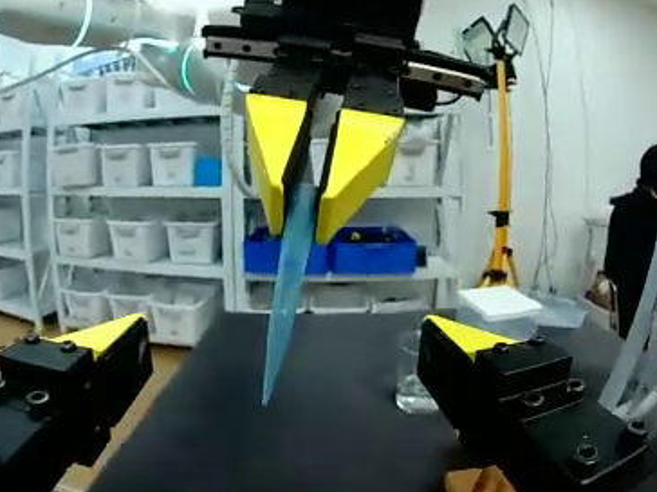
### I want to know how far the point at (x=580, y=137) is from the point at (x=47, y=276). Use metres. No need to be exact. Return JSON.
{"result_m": 3.94}

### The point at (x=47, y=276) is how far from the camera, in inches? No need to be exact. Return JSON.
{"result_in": 83}

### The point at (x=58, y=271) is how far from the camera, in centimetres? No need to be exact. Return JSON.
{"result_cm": 196}

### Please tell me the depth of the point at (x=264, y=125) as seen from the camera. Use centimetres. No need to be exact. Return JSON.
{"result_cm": 11}

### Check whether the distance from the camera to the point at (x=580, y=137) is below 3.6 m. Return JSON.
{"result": true}

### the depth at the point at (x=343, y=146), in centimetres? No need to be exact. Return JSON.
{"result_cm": 10}

